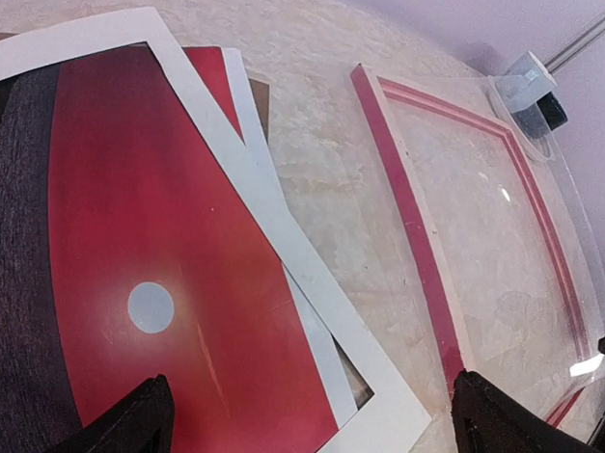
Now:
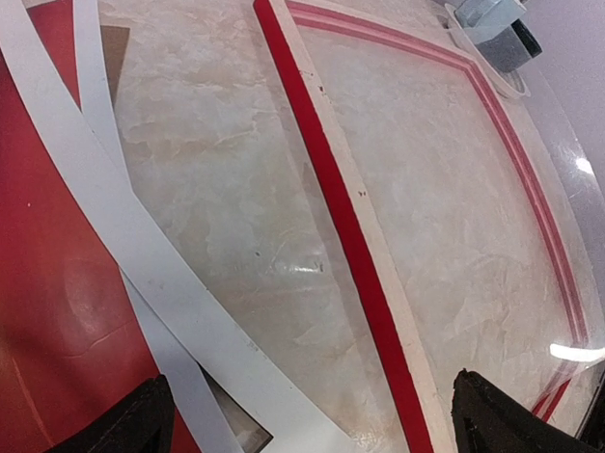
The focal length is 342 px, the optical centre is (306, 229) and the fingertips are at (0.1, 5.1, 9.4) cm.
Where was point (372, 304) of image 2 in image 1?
[437, 311]
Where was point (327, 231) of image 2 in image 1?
[408, 257]
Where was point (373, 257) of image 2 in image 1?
[441, 277]
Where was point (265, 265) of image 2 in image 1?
[371, 275]
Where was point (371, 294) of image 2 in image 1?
[436, 303]
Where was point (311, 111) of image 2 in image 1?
[400, 169]
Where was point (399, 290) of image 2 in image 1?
[457, 302]
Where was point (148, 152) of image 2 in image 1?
[293, 186]
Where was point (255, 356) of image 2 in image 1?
[366, 334]
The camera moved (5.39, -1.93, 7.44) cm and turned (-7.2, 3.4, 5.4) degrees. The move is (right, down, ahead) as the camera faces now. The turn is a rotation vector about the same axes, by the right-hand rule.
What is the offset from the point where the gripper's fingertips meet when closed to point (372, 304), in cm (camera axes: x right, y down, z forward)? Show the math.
In image 1: (437, 311)
Lens distortion: too large to triangulate
Estimated depth ~ 18.2 cm
Right of the camera = (x - centre x) * depth / focal length = (372 - 306) * 18.2 / 342 = 3.5 cm
Down from the camera = (y - centre y) * depth / focal length = (304 - 229) * 18.2 / 342 = 4.0 cm
Offset = (right, down, depth) - fingertips = (3.5, 4.0, 18.2) - (0.1, 5.1, 9.4) = (3.4, -1.1, 8.8) cm
Would the fingertips close on that exact spot? no
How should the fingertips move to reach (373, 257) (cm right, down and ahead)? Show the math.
In image 1: (441, 277)
Lens distortion: too large to triangulate
Estimated depth ~ 17.8 cm
Right of the camera = (x - centre x) * depth / focal length = (373 - 306) * 17.8 / 342 = 3.5 cm
Down from the camera = (y - centre y) * depth / focal length = (257 - 229) * 17.8 / 342 = 1.5 cm
Offset = (right, down, depth) - fingertips = (3.5, 1.5, 17.8) - (0.1, 5.1, 9.4) = (3.4, -3.6, 8.4) cm
Would the fingertips close on that exact spot? no
